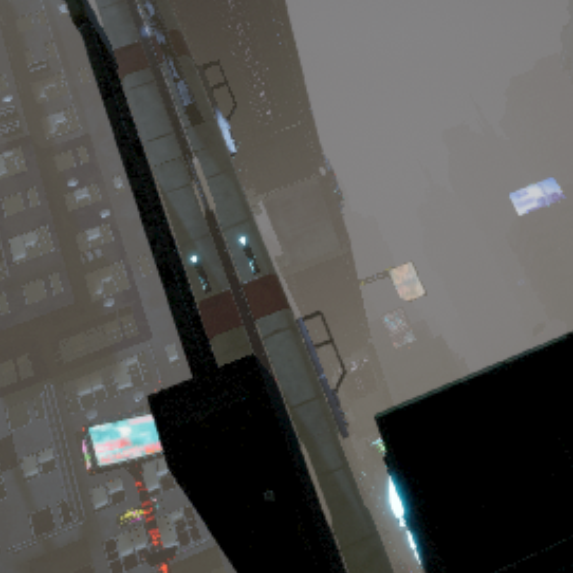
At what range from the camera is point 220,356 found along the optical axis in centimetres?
1769

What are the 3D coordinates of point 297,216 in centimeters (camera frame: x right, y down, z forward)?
(118, -505, 5158)

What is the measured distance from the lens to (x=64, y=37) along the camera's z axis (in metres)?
50.3

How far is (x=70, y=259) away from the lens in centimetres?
4268

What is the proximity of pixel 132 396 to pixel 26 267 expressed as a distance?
31.7 ft

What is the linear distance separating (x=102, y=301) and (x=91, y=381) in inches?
187

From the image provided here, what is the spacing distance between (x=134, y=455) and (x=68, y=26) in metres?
34.0

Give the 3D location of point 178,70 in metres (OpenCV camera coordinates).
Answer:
(-2.92, -6.22, 21.12)

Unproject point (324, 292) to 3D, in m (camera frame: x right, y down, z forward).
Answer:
(3.69, 0.71, 59.28)

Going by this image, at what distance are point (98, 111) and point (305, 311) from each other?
2472cm

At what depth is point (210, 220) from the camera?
1918 centimetres

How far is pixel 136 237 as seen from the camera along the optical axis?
42.9 metres

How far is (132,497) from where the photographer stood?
36578mm

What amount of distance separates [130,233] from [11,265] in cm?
646

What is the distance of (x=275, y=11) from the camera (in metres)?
36.2

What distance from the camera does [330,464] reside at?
16.1 metres

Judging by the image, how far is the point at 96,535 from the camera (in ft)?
119
